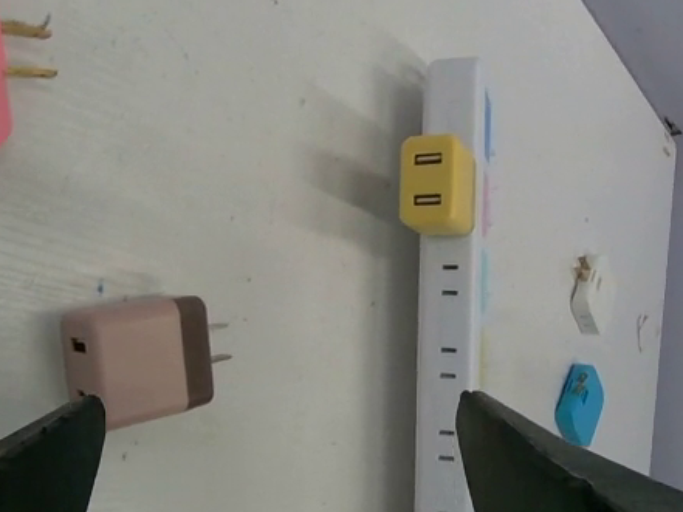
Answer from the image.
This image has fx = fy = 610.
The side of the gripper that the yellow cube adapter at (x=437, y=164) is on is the right.
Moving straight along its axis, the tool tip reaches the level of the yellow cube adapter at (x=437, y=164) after 135 millimeters.
